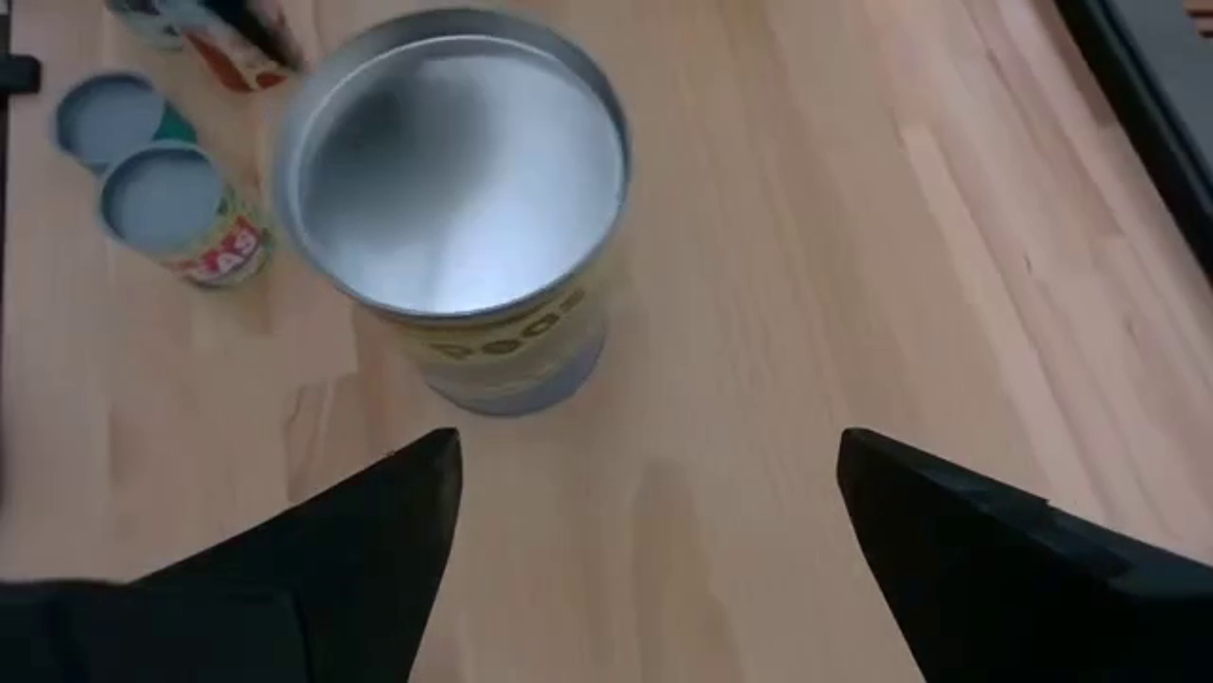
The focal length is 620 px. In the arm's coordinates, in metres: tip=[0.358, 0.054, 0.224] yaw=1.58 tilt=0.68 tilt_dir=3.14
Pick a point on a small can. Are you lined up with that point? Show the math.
Small can: at (116, 114)
Spot straight below the gripper: (633, 495)
Gap right in the image: about -0.297 m
Gap up in the image: about 0.228 m
Image right, in the arm's axes = (cos(yaw), sin(yaw)) = (cos(1.58), sin(1.58)) = (-0.009, 1.000)
Image up, in the arm's axes = (-sin(yaw), cos(yaw)) = (-1.000, -0.009)
Move = gap right * image right + gap up * image up = -0.297 * (-0.009, 1.000) + 0.228 * (-1.000, -0.009) = (-0.225, -0.299) m
Goal = tip + move = (0.358, 0.054) + (-0.225, -0.299) = (0.133, -0.245) m
Length of the move = sqrt((-0.225)^2 + (-0.299)^2) = 0.374 m
Lined up (within 0.02 m)? 0.374 >= 0.02, so no
